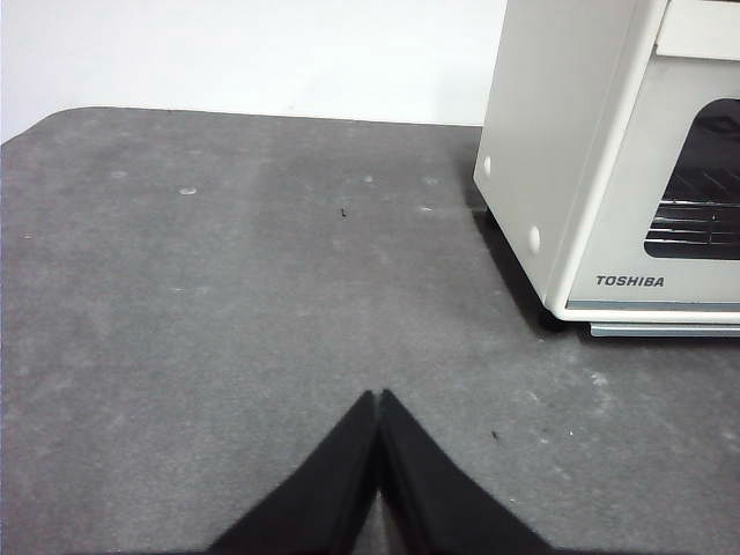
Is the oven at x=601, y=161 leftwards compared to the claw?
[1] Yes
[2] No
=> 2
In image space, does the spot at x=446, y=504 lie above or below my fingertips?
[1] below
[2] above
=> 1
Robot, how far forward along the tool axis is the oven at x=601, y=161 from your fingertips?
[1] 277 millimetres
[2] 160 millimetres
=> 2
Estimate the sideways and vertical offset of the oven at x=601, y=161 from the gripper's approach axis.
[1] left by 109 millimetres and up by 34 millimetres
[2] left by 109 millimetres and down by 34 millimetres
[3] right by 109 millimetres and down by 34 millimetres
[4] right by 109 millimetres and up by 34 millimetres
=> 4
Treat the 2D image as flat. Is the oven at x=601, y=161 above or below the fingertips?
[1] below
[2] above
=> 2
